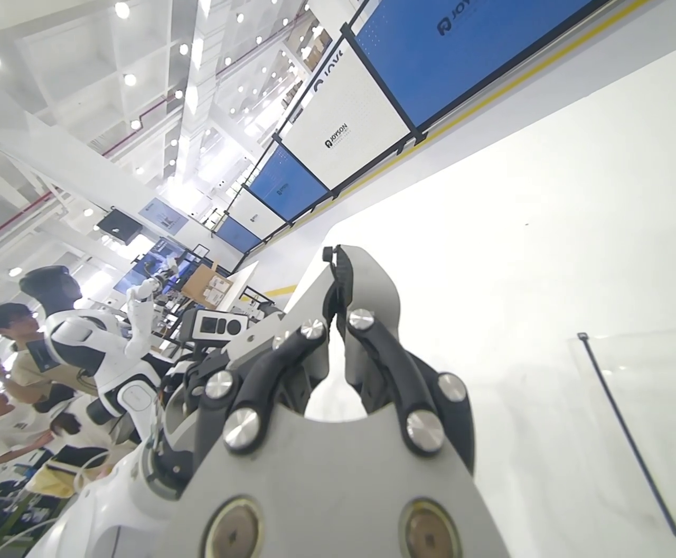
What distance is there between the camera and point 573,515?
141 millimetres

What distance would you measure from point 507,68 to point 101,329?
3.04 metres

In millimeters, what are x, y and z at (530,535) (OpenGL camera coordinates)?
(118, -169, -148)

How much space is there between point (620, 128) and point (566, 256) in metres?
0.17

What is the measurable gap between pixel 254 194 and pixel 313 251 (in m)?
1.68

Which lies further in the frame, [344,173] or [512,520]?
[344,173]

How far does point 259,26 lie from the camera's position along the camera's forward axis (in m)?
5.74

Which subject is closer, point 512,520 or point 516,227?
point 512,520

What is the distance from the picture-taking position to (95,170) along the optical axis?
13.264ft

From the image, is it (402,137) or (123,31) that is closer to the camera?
(402,137)

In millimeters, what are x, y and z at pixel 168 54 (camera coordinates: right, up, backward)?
(-3880, 4741, -5213)

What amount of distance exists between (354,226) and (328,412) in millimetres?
437

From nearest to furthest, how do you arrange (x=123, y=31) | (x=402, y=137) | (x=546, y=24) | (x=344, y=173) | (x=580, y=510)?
(x=580, y=510), (x=546, y=24), (x=402, y=137), (x=344, y=173), (x=123, y=31)

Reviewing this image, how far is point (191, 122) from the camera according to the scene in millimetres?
6069

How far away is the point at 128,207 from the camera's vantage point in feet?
13.65

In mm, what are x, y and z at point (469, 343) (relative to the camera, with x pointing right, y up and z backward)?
(134, -79, -250)

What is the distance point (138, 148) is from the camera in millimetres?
5869

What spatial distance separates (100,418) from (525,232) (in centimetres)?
210.4

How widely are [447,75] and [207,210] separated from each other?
20.801 feet

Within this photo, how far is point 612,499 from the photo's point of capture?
0.14m

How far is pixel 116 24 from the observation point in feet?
14.06

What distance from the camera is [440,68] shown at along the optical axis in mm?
1822

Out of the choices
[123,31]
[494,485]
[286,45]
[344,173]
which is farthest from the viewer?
[286,45]
